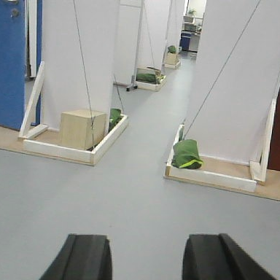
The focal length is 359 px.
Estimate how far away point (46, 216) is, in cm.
191.2
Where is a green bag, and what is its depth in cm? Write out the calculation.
Position in the image: (187, 155)
Edge pixels: (173, 154), (198, 154)
Span in the image = 198 − 173 = 25 px
Physical span ≈ 18.0 cm
Distance from the camera = focal length × physical span ÷ span in the image = 359 × 18.0 ÷ 25 = 258.5 cm
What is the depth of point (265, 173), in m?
2.705
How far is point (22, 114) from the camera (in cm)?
301.5
